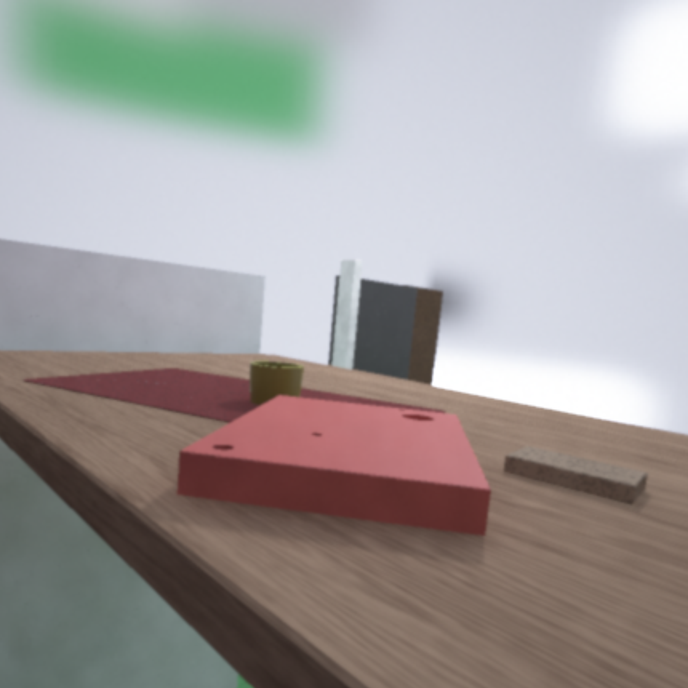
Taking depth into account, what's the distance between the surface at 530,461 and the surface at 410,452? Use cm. 9.6 centimetres
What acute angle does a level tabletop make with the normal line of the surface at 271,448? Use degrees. 90°
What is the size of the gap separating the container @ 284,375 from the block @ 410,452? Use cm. 5.7 centimetres
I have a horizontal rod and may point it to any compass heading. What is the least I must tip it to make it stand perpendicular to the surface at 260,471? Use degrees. 0°
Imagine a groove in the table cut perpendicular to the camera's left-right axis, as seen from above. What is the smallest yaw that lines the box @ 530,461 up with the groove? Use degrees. 52°
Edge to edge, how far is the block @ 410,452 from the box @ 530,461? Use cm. 2.7 centimetres
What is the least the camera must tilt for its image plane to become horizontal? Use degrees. 87°
